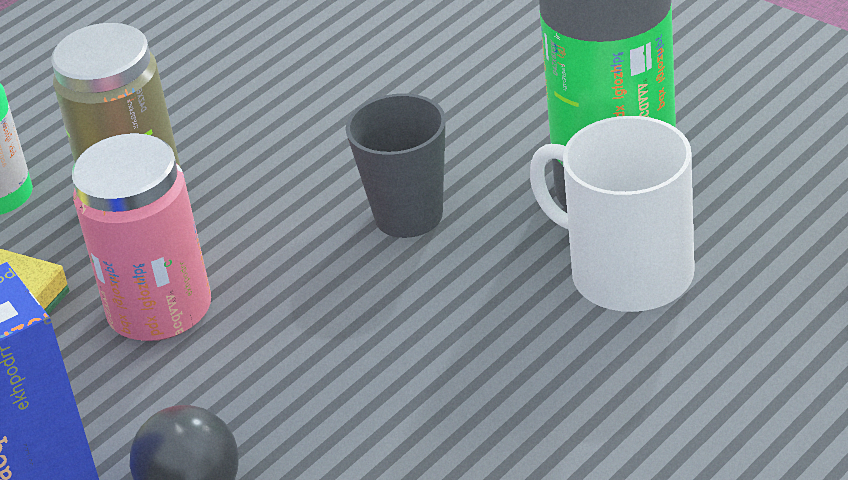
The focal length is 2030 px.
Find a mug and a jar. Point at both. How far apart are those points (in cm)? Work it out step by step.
Mug: pixel (630, 228), depth ≈ 131.0 cm
Jar: pixel (141, 237), depth ≈ 132.0 cm
Offset in the image plane ≈ 31.6 cm
Depth offset = 132.0 - 131.0 = 1.0 cm
Total distance = √(offset in the image plane² + depth offset²) = √(31.6² + 1.0²) = 31.6 cm
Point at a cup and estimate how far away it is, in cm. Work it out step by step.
Position in the image: (404, 174)
Edges: (396, 94), (396, 236)
Span in the image = 236 - 94 = 142 px
Real span ≈ 10.0 cm
Depth = focal length × real span / span in the image = 2030 × 10.0 / 142 = 143.0 cm
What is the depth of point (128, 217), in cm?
131.0
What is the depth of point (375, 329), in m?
1.370
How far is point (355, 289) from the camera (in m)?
1.404
